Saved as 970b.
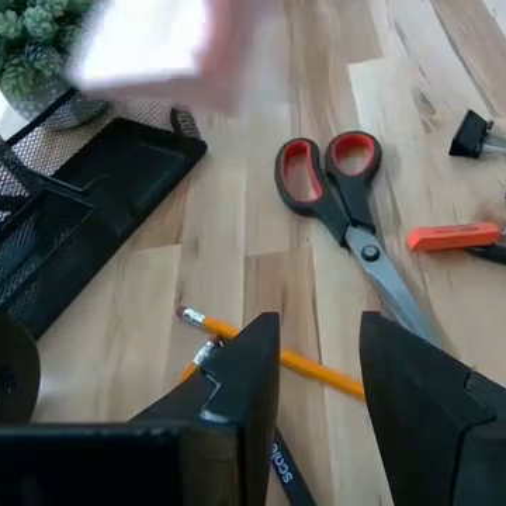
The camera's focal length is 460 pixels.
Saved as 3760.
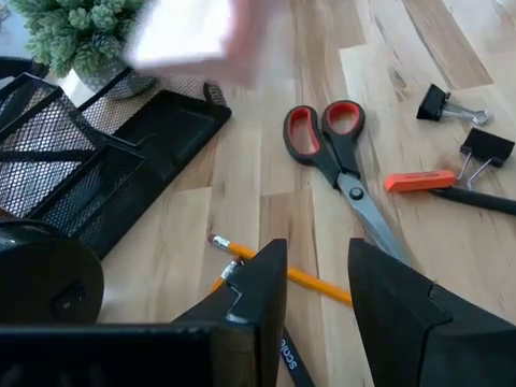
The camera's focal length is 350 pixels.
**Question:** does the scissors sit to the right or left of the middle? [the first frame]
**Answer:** right

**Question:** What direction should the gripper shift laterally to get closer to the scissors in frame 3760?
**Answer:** right

